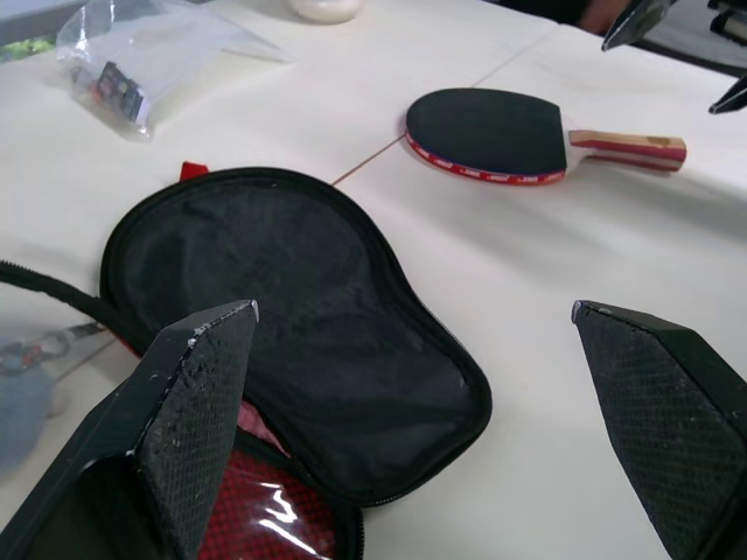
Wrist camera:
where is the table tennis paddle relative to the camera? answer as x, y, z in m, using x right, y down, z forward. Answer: 0.104, -0.134, 0.411
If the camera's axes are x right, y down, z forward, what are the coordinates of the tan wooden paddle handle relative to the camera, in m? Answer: 0.242, -0.115, 0.397
